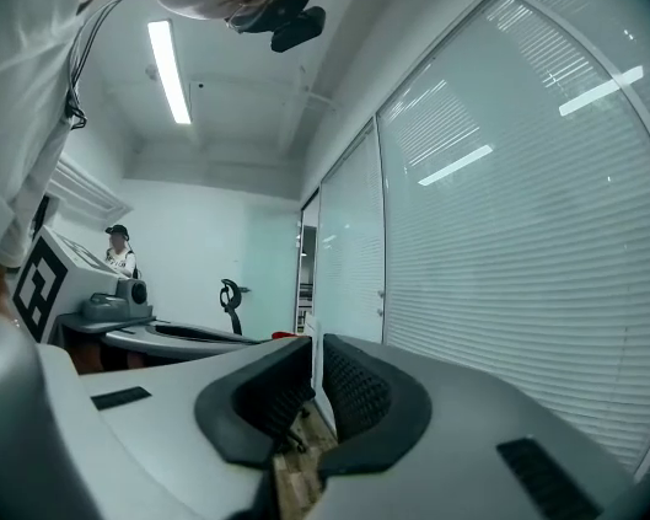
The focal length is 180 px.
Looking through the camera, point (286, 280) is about 266 centimeters away.
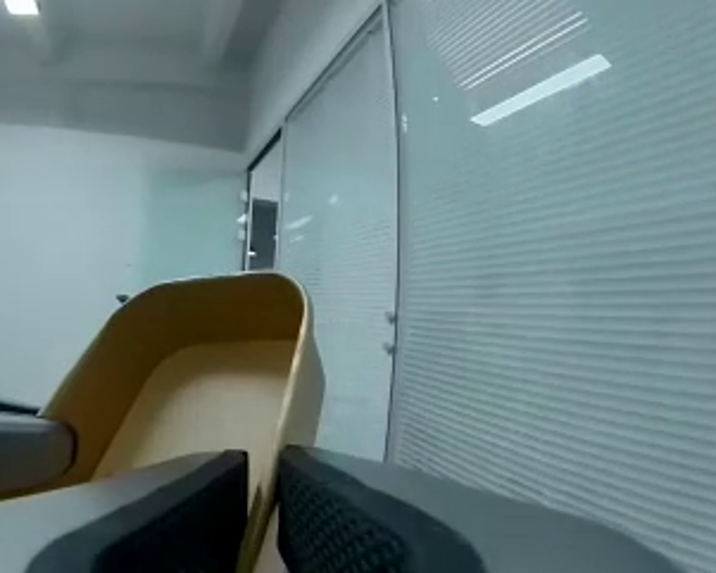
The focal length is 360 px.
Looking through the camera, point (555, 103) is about 68 centimeters away.
